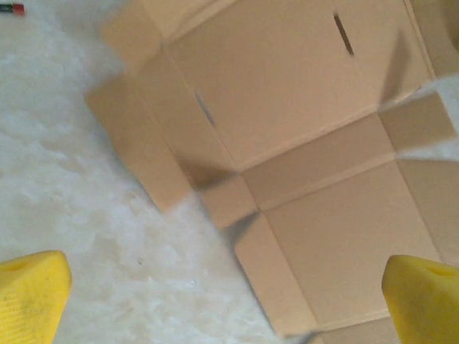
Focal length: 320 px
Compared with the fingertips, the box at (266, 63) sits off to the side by 4 cm to the right.
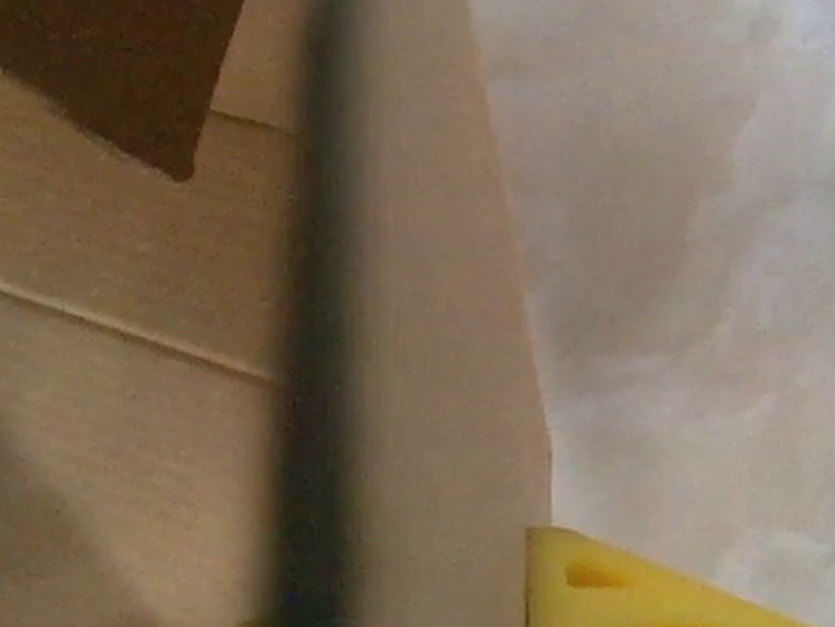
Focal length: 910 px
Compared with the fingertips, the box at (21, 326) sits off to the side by 9 cm to the left.
